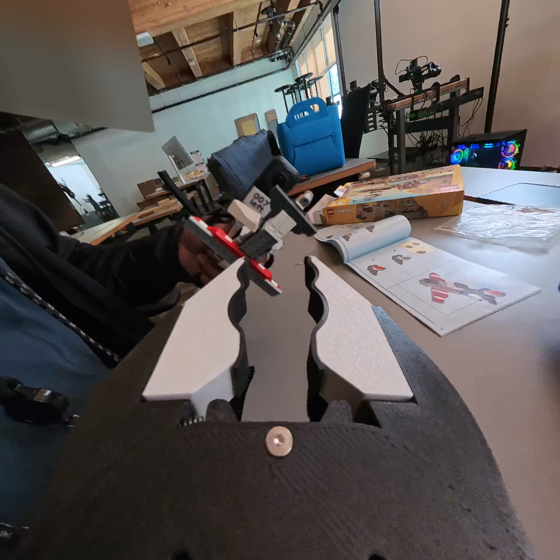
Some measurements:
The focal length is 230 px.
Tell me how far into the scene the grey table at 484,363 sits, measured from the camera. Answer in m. about 0.206 metres
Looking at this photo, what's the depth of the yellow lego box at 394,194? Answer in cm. about 49.1 centimetres
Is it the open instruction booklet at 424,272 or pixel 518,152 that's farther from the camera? pixel 518,152
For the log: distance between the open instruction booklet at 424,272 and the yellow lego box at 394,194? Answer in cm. about 23.8 centimetres
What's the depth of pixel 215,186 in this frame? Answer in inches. about 187.7 inches
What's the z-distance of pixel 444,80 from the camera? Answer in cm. about 276.7 centimetres
